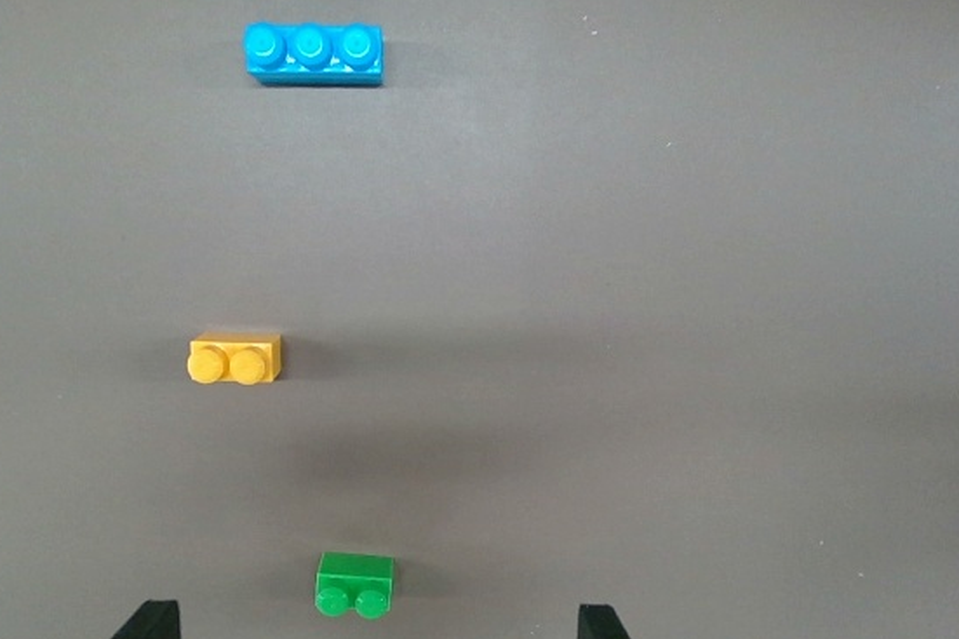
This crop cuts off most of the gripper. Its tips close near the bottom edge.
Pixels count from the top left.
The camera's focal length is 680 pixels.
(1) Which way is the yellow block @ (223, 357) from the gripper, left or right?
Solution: Left.
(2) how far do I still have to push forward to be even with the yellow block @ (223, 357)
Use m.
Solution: Roughly 0.343 metres ahead of the tips.
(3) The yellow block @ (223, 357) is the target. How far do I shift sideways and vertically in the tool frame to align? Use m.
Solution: The gripper should go 0.140 metres left and 0.037 metres up.
